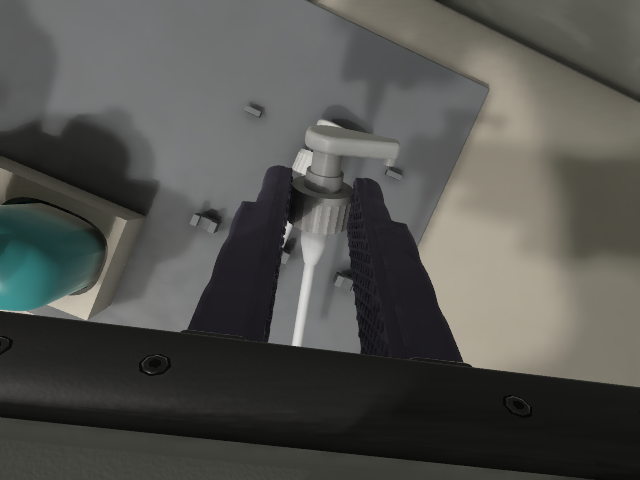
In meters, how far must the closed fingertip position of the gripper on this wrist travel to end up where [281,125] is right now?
0.144

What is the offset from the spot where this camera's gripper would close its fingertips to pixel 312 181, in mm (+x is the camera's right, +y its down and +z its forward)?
(-3, -5, -17)

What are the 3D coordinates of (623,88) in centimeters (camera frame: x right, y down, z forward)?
(23.3, -11.6, 35.0)

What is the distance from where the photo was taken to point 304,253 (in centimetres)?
21.0

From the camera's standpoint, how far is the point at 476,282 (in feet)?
1.188

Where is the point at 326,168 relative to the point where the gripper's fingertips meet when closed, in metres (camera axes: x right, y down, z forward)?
(0.002, -0.010, -0.020)

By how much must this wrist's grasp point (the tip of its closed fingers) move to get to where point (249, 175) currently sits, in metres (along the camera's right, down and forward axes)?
(-0.052, -0.028, 0.128)

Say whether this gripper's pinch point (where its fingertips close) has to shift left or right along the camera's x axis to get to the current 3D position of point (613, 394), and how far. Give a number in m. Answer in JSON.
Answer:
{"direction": "right", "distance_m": 0.052}

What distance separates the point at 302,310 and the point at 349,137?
0.089 metres

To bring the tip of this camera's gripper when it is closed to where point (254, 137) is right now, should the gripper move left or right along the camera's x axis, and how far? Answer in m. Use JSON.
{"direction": "left", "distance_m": 0.048}

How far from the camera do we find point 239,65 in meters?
0.327

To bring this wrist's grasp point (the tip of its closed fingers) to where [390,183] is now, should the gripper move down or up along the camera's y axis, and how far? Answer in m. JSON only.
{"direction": "up", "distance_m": 0.023}

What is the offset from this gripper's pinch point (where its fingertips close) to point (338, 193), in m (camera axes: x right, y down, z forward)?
(0.008, 0.000, -0.014)

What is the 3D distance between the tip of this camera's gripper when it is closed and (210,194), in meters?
0.152

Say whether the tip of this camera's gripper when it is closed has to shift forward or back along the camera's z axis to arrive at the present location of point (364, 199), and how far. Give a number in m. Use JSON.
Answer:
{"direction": "back", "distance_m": 0.028}

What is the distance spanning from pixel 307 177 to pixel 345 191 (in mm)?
18

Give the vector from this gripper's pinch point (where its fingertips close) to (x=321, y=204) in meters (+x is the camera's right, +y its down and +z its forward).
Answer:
(0.000, 0.005, -0.021)

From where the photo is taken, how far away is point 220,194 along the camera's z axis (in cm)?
33.6

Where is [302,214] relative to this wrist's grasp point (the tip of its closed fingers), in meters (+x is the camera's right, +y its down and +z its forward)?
(-0.007, 0.009, -0.017)
